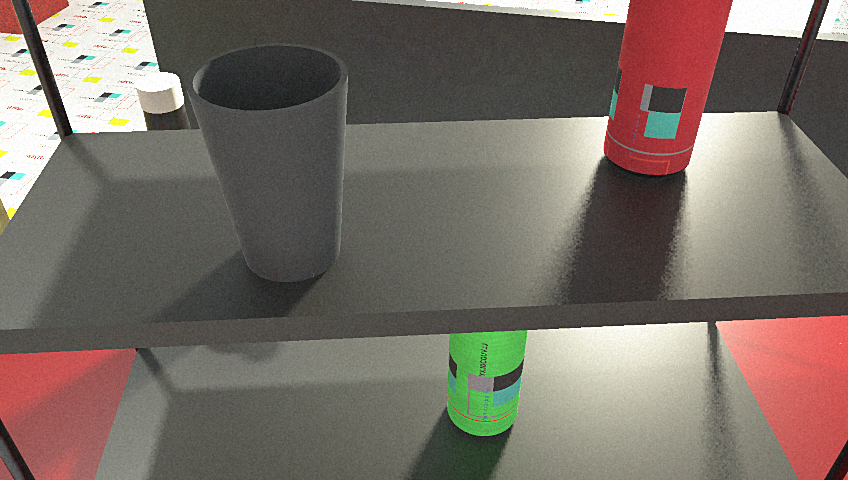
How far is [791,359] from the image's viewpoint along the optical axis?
0.614 metres

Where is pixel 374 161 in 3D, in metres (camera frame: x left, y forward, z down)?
(0.031, 0.454, -0.049)

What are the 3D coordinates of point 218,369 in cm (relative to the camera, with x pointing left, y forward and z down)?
(16.6, 58.3, 10.4)

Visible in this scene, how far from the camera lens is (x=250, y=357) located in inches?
23.35

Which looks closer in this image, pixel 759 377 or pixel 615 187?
pixel 615 187

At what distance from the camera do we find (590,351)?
59.9 centimetres

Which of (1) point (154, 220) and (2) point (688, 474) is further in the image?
(2) point (688, 474)

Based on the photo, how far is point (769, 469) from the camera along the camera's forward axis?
51.1 centimetres

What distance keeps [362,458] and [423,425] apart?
0.172ft

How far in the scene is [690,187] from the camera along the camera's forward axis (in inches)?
16.98

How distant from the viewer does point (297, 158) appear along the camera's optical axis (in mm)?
314

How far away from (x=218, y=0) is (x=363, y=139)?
0.546 m

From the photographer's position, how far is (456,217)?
407 millimetres

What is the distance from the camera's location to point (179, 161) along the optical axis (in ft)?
1.487

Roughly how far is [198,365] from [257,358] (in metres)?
0.047

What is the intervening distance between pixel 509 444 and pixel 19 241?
34.6 centimetres

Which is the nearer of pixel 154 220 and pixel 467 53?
pixel 154 220
